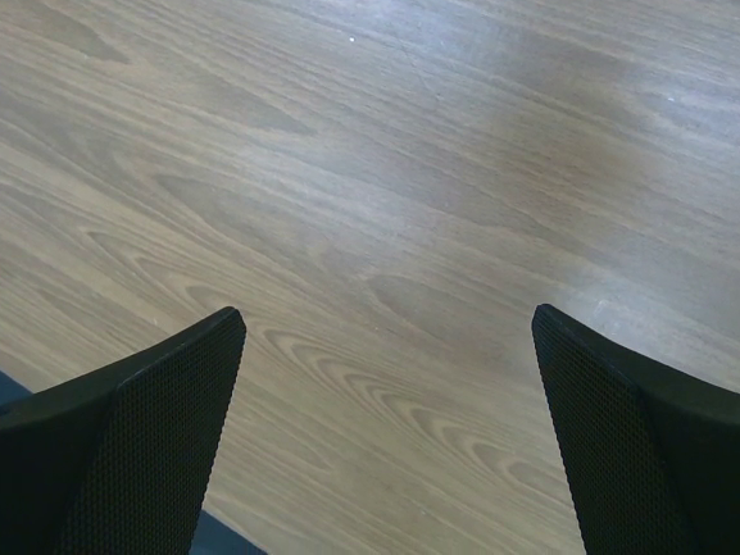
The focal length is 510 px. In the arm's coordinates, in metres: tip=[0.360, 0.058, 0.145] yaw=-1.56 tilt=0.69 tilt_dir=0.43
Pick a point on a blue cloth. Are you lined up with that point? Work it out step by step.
Blue cloth: at (212, 535)
Where the gripper would land if lowered vertically: (472, 230)
Error right in the picture ≈ -0.209 m
Error up in the picture ≈ -0.264 m
Picture right, in the arm's axes = (cos(yaw), sin(yaw)) = (cos(-1.56), sin(-1.56)) = (0.011, -1.000)
Picture up, in the arm's axes = (-sin(yaw), cos(yaw)) = (1.000, 0.011)
Move = error right · picture right + error up · picture up = -0.209 · (0.011, -1.000) + (-0.264) · (1.000, 0.011) = (-0.266, 0.206) m
Target = tip + move = (0.360, 0.058) + (-0.266, 0.206) = (0.094, 0.264) m
Length of the move = √((-0.266)² + 0.206²) = 0.336 m
Lined up (within 0.02 m)? 0.336 ≥ 0.02, so no
